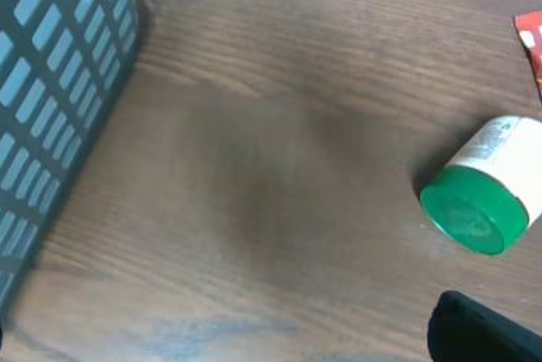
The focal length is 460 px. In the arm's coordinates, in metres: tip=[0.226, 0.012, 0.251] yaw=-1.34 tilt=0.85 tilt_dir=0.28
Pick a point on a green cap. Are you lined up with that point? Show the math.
Green cap: at (469, 205)
Spot straight below the gripper: (228, 334)
Offset right in the image ≈ 0.163 m
Offset up in the image ≈ 0.079 m
Image right, in the arm's axes = (cos(yaw), sin(yaw)) = (cos(-1.34), sin(-1.34)) = (0.229, -0.973)
Image up, in the arm's axes = (-sin(yaw), cos(yaw)) = (0.973, 0.229)
Move = offset right × image right + offset up × image up = 0.163 × (0.229, -0.973) + 0.079 × (0.973, 0.229) = (0.114, -0.141) m
Goal = tip + move = (0.226, 0.012) + (0.114, -0.141) = (0.340, -0.129) m
Distance to move = √(0.114² + (-0.141)²) = 0.181 m
Lined up (within 0.02 m)? 0.181 ≥ 0.02, so no
